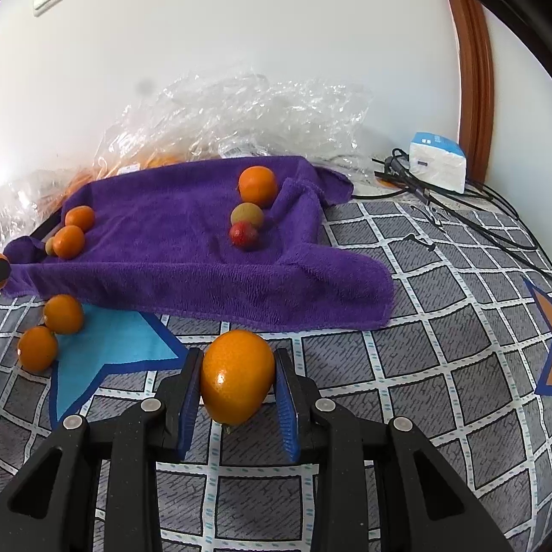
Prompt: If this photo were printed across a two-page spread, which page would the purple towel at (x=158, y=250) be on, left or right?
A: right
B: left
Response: B

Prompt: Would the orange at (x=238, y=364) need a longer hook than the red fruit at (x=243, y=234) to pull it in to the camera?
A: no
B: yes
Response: A

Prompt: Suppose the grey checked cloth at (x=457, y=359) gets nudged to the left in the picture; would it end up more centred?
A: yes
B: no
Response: A

